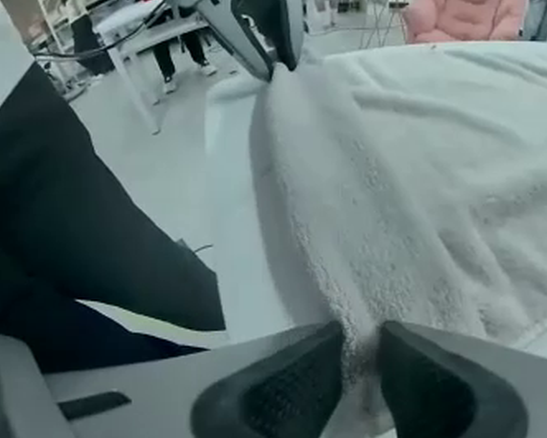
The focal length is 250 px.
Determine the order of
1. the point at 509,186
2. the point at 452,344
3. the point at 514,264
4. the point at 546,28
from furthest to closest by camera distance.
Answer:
the point at 546,28, the point at 509,186, the point at 514,264, the point at 452,344

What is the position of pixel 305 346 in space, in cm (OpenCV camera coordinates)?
(1.0, 4.7, 8.8)

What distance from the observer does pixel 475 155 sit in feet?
0.446

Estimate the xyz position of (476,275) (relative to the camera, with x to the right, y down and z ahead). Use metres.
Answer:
(0.101, 0.033, 0.098)

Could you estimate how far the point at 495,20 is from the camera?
2.620 ft

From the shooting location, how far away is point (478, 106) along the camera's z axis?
0.163m

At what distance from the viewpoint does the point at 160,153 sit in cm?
161.6

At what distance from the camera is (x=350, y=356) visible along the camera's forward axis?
104 millimetres

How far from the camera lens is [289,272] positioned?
5.38 inches

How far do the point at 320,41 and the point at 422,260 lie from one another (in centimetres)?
279.6

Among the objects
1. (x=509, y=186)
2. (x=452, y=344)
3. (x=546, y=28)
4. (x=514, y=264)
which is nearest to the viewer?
(x=452, y=344)

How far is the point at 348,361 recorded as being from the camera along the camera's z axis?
104mm

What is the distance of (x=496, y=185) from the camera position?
0.119 m

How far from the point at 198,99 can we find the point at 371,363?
2.174 metres

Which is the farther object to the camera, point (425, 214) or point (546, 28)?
point (546, 28)

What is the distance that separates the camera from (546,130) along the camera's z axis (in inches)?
5.13

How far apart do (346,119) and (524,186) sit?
5.56 inches

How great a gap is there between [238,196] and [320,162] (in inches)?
2.43

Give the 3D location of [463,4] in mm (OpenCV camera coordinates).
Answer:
(1055, -1368, 904)

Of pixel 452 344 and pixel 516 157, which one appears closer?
pixel 452 344

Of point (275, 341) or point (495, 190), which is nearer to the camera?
point (275, 341)

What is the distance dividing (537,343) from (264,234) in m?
0.165

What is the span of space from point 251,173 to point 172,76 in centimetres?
248.6
